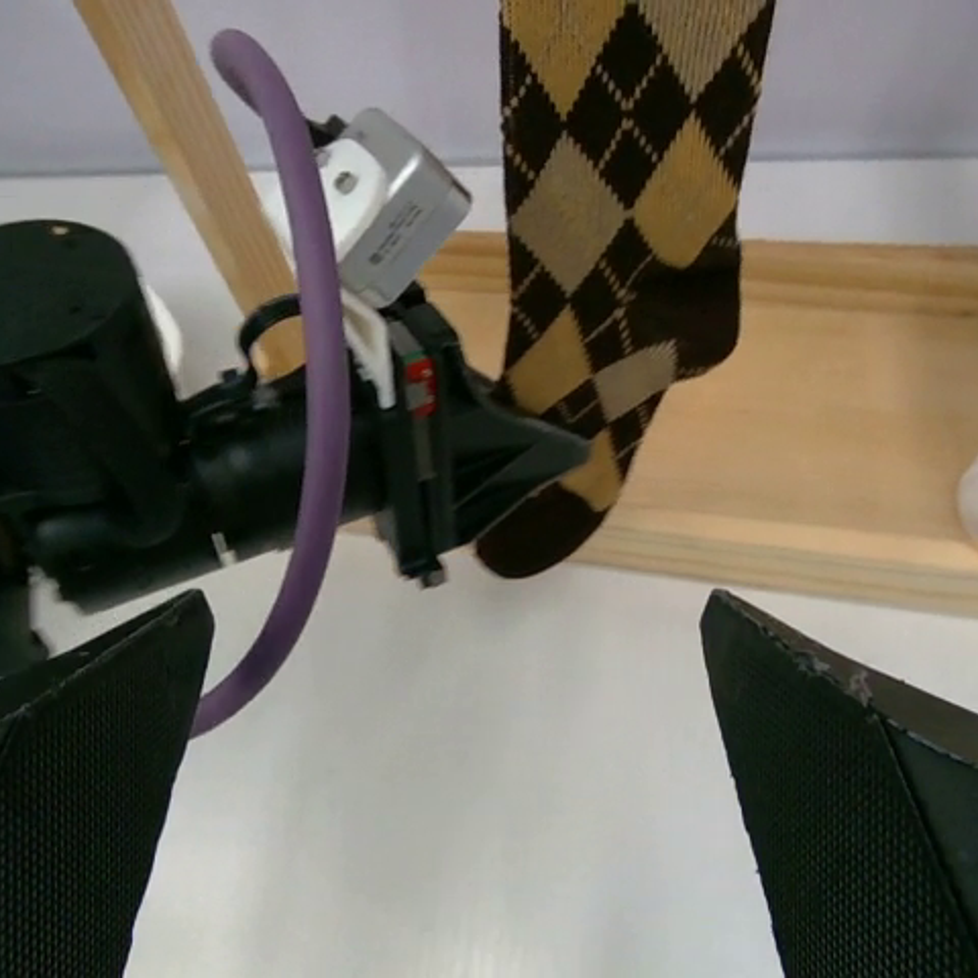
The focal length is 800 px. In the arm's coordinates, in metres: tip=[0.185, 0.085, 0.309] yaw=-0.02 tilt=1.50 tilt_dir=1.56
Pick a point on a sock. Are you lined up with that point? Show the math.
Sock: at (628, 100)
Where the gripper would land if it went straight down: (580, 888)
Offset right in the image ≈ 0.049 m
Offset up in the image ≈ 0.136 m
Image right, in the arm's axes = (cos(yaw), sin(yaw)) = (cos(-0.02), sin(-0.02)) = (1.000, -0.020)
Image up, in the arm's axes = (-sin(yaw), cos(yaw)) = (0.020, 1.000)
Move = offset right · image right + offset up · image up = 0.049 · (1.000, -0.020) + 0.136 · (0.020, 1.000) = (0.052, 0.135) m
New position = tip + move = (0.185, 0.085) + (0.052, 0.135) = (0.237, 0.220) m
Distance to move = √(0.052² + 0.135²) = 0.145 m
Lined up (within 0.02 m)? 0.145 ≥ 0.02, so no
